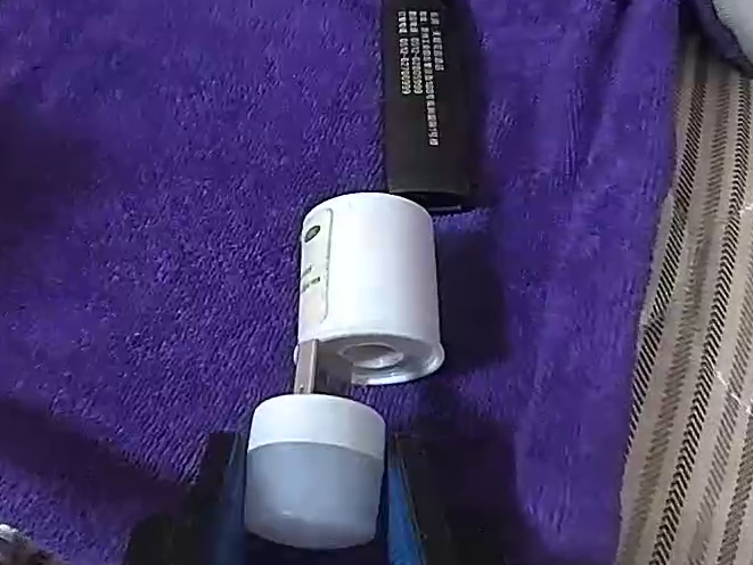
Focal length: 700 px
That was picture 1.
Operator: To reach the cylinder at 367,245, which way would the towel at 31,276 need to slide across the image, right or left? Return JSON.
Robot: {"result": "right"}
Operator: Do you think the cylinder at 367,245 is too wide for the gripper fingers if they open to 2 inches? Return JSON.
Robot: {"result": false}
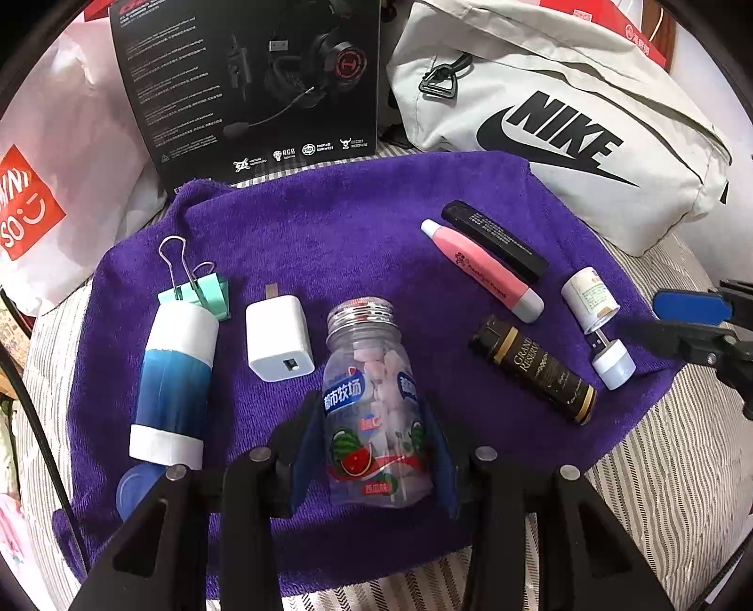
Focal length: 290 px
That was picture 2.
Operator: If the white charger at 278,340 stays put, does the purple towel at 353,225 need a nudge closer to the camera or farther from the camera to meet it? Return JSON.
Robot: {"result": "closer"}
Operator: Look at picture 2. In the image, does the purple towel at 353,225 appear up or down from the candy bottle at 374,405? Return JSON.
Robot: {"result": "up"}
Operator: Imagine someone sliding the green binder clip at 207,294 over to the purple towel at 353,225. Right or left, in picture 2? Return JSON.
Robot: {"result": "right"}
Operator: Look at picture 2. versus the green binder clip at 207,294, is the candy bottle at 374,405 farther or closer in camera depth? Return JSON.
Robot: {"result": "closer"}
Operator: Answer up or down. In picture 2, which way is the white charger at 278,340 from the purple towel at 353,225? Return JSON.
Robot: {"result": "down"}
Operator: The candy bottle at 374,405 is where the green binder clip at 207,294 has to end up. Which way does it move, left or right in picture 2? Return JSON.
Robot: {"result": "right"}
